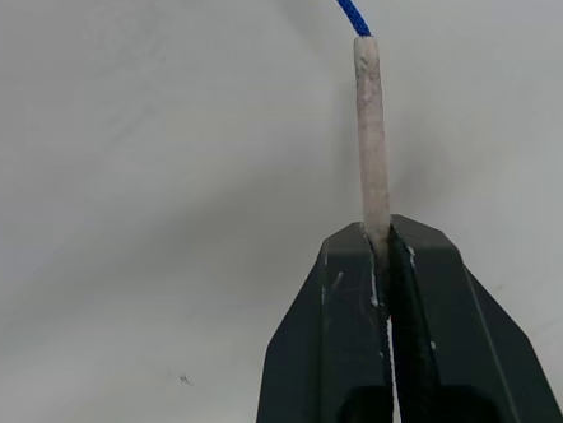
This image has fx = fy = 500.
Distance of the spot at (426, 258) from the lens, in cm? roughly 7.3 centimeters
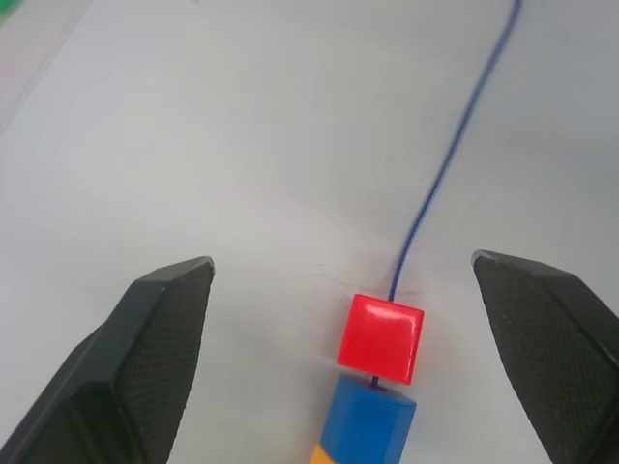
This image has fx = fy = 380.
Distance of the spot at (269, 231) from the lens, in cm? roughly 20.3 centimeters
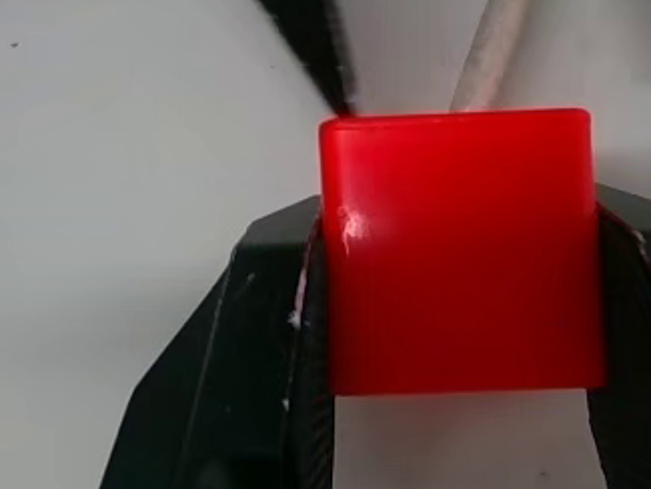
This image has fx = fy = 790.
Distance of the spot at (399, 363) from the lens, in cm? roughly 8.3 centimeters
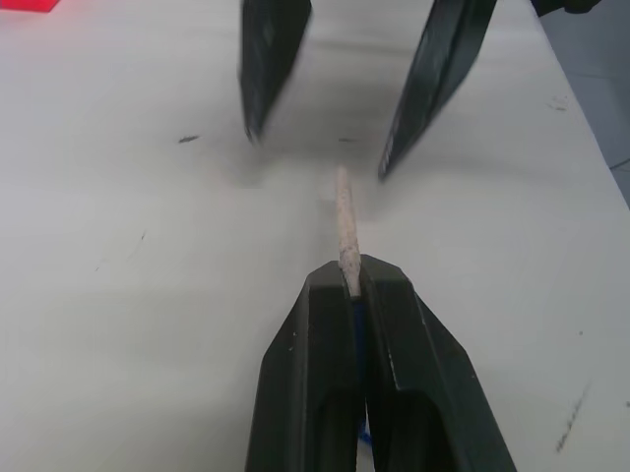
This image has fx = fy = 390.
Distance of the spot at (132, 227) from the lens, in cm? roughly 12.5 centimeters
